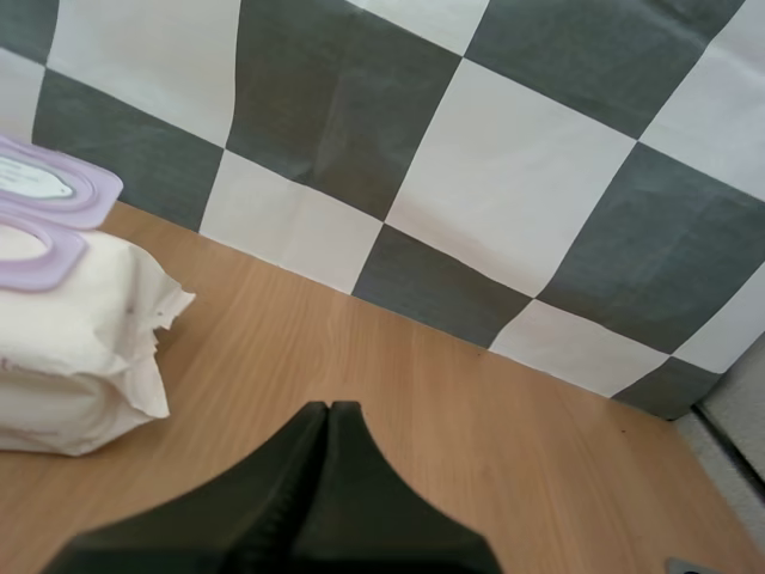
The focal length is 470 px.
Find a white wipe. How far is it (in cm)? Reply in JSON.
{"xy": [80, 382], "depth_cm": 19.8}
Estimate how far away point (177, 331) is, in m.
0.325
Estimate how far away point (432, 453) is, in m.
0.334
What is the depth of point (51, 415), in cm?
20.5
